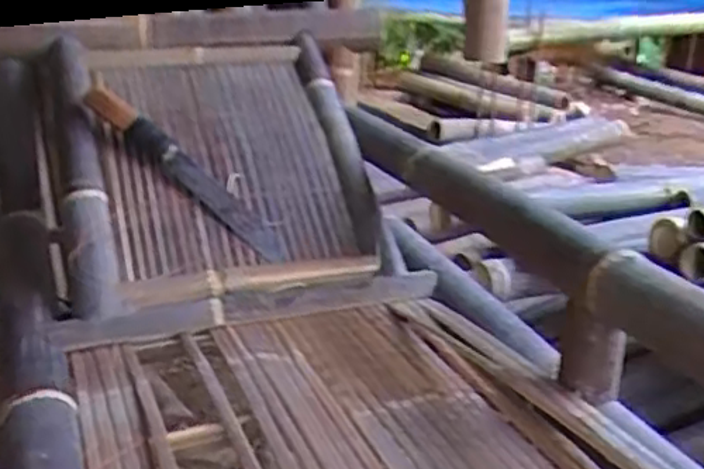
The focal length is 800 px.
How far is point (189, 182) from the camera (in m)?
1.01
